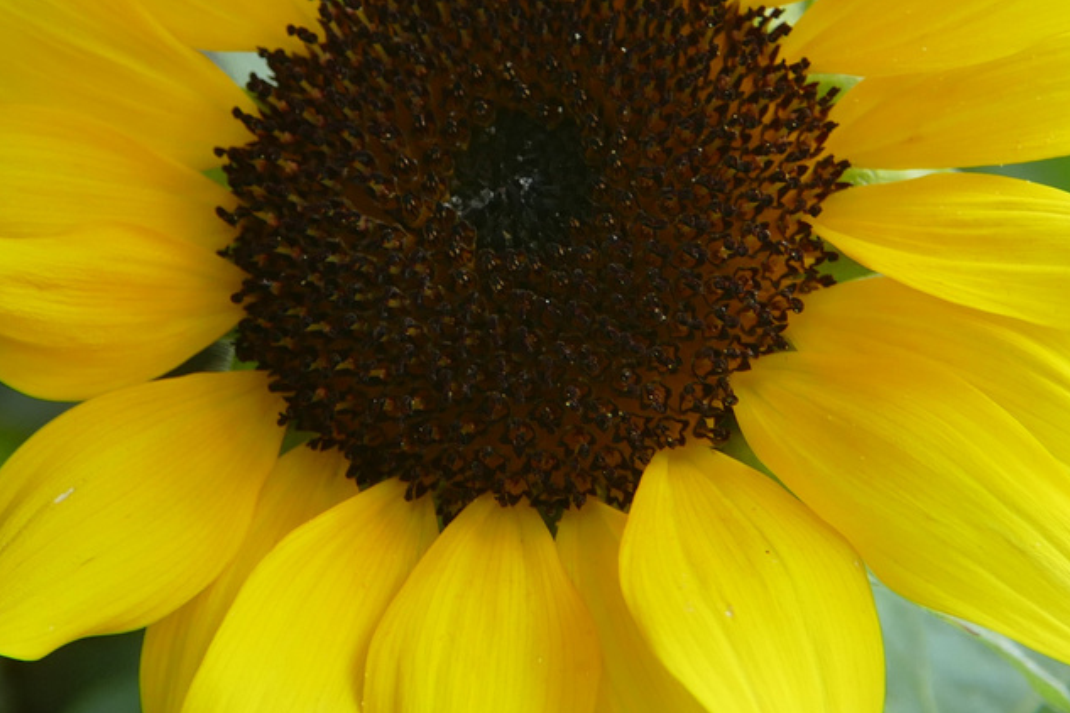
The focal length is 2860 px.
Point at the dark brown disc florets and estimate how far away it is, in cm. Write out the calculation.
Position in the image: (524, 212)
Edge pixels: (286, 401), (768, 14)
Span in pixels = √((768 - 286)² + (401 - 14)²) = 618 px
Actual span ≈ 5.4 cm
Depth = focal length × actual span / span in pixels = 2860 × 5.4 / 618 = 25.0 cm
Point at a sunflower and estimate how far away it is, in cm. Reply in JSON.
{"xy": [551, 212], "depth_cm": 25.5}
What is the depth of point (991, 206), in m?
0.236
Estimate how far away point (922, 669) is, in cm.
26.6
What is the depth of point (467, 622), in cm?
22.9
